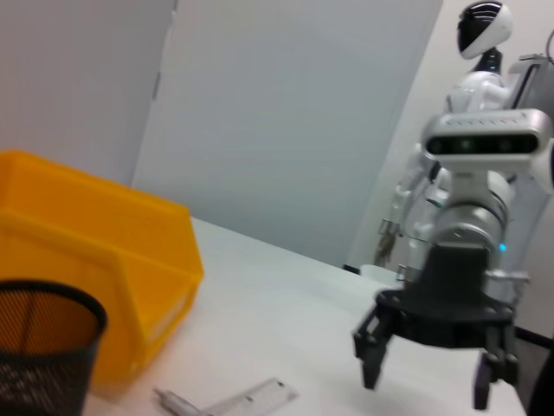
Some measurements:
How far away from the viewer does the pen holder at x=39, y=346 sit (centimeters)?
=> 34.7
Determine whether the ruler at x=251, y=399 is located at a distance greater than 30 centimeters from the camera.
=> yes
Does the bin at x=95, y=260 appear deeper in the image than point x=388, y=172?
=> no
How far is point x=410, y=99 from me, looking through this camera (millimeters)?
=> 2483
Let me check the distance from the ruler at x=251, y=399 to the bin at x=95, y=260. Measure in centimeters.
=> 18.0
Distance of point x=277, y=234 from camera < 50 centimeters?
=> no
